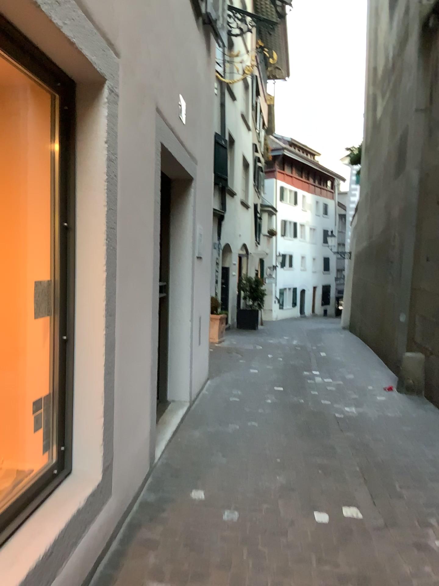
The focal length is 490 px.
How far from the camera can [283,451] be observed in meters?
3.53

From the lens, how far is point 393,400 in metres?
4.93

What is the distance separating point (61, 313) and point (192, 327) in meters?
2.71

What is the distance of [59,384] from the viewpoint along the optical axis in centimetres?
215

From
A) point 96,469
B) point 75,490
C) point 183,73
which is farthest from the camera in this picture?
point 183,73

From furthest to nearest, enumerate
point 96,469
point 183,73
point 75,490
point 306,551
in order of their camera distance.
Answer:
1. point 183,73
2. point 306,551
3. point 96,469
4. point 75,490

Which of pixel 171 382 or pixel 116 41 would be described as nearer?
pixel 116 41

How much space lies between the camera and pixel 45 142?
2070 mm

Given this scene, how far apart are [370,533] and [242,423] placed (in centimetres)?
171

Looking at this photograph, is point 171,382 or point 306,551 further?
point 171,382

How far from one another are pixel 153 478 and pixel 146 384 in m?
0.75

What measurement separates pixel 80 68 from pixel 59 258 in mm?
770

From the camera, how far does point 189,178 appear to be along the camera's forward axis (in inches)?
175

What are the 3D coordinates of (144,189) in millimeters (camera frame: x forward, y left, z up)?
(2508, 384, 497)

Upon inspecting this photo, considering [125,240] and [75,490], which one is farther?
[125,240]

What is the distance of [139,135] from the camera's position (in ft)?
8.27

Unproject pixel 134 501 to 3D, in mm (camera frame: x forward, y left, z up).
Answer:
(2586, 445, -1140)

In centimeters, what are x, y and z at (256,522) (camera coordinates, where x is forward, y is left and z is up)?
(251, -19, -121)

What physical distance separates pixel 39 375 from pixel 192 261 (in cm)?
267

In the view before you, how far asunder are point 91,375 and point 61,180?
0.86 metres

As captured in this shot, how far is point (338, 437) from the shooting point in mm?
3865

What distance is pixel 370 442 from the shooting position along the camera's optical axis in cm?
378

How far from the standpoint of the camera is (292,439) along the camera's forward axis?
3771mm
